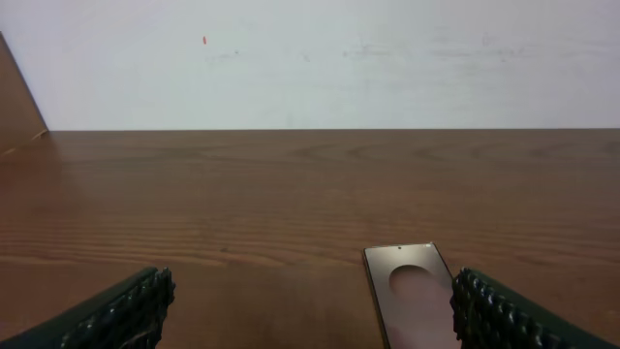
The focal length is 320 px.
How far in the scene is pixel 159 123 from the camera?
617mm

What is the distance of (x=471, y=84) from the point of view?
0.577 m

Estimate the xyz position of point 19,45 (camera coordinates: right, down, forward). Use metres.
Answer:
(-0.509, -0.225, 0.543)

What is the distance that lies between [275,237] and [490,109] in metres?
0.499

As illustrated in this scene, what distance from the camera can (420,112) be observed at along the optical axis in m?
0.605

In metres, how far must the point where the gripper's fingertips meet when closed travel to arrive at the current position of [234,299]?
0.218

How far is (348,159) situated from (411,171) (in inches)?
3.92

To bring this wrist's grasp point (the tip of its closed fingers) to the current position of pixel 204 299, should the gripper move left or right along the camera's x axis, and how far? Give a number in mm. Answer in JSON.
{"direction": "left", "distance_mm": 97}

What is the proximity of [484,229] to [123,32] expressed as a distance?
0.629 m

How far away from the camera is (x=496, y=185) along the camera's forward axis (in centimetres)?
43.7

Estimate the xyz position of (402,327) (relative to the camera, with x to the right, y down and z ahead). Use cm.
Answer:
(7.4, 12.6, 25.8)

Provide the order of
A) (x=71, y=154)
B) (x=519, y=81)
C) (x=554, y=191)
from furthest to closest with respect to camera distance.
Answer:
1. (x=519, y=81)
2. (x=71, y=154)
3. (x=554, y=191)

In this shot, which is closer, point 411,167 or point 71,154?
point 411,167

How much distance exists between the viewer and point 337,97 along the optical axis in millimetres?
587

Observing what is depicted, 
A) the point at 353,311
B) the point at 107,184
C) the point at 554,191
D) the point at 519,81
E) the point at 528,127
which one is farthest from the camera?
the point at 528,127

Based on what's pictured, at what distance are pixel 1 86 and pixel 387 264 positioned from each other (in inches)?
27.33

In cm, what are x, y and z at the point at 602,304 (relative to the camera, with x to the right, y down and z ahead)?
(25.4, 11.4, 27.4)

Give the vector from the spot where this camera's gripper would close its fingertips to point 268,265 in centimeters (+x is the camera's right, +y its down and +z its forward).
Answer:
(-4.4, 5.8, 22.5)

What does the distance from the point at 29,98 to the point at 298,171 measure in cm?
54.4

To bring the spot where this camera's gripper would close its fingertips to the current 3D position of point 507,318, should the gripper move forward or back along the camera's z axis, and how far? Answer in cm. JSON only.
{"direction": "back", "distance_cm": 2.0}

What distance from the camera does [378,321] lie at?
265 mm

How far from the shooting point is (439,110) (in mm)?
602

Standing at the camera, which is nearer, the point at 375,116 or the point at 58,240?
the point at 58,240

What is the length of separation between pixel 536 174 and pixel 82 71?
0.778m

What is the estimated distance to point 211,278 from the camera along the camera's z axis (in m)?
0.307

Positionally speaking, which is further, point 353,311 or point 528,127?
point 528,127

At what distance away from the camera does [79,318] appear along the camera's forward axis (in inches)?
2.54
